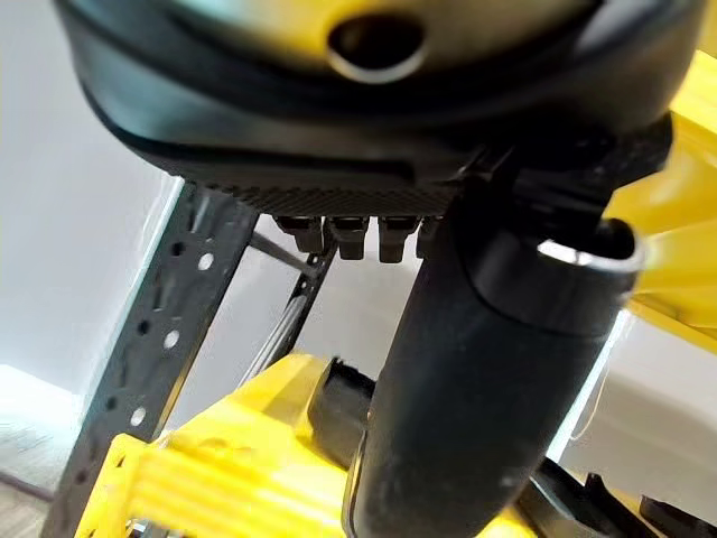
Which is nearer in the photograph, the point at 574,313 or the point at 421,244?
the point at 574,313

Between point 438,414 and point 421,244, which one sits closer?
point 438,414

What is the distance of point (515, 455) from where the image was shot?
0.237ft

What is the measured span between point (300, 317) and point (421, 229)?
0.545m

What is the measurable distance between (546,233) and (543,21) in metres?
0.030

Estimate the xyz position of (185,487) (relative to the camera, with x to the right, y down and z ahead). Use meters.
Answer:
(-0.125, 0.135, 0.228)

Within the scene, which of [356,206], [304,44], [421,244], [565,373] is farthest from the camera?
[421,244]

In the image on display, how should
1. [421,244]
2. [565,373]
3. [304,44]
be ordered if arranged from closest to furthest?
[304,44] → [565,373] → [421,244]

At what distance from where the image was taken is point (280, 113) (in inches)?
1.94

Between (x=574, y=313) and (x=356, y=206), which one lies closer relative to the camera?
(x=574, y=313)

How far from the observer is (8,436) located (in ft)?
2.549

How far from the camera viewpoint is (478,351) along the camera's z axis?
65mm

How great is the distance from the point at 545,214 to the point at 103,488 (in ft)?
1.045

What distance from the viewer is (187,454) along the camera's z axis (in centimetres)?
23.5

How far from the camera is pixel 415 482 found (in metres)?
0.082

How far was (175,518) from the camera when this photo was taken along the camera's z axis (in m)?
0.230

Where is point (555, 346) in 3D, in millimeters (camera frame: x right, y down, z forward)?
(34, 11, 62)

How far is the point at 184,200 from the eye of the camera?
0.910 feet

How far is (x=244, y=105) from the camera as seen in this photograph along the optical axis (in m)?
0.048

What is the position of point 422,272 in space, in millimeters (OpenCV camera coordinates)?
(11, -3, 74)

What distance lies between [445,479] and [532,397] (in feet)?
0.099

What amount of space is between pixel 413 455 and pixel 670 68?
8.6 centimetres
